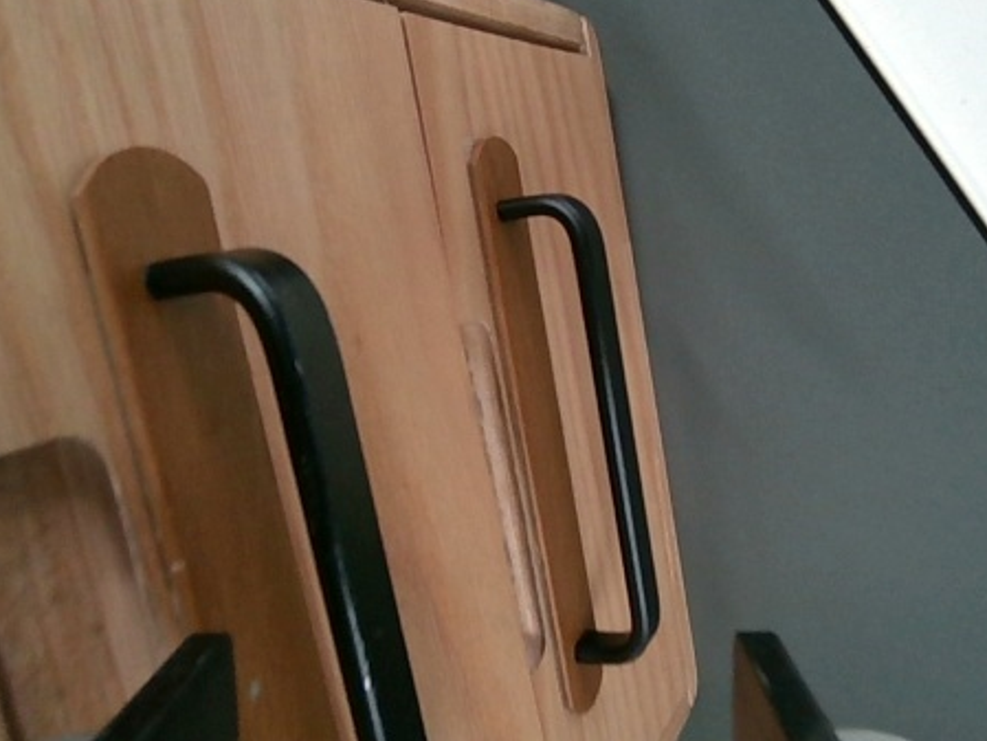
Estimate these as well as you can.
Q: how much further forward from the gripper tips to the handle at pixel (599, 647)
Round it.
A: About 15 centimeters.
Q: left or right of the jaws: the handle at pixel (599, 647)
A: The handle at pixel (599, 647)? right.
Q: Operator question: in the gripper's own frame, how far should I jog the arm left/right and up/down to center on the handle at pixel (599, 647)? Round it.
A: Shift 3 centimeters right and 7 centimeters down.
